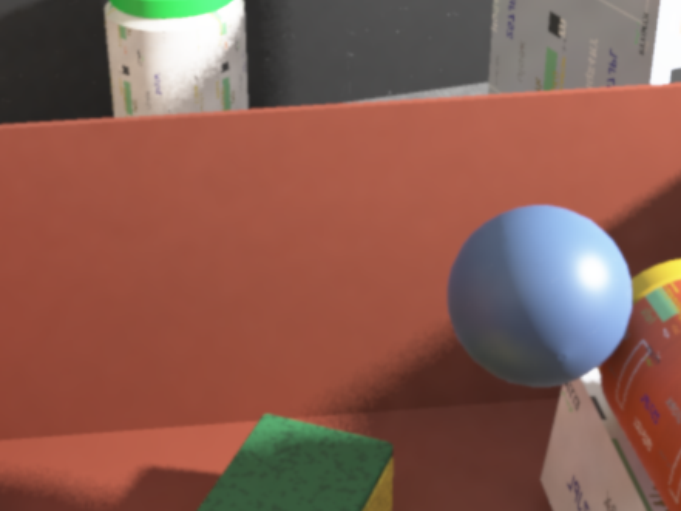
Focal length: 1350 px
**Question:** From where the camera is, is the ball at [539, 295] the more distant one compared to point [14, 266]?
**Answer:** No

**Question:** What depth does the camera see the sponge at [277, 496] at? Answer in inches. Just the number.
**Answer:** 22.2

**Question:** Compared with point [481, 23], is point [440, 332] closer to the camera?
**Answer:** Yes

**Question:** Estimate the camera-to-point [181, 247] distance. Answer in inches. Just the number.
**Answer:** 24.3

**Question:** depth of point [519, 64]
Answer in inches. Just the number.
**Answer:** 31.8

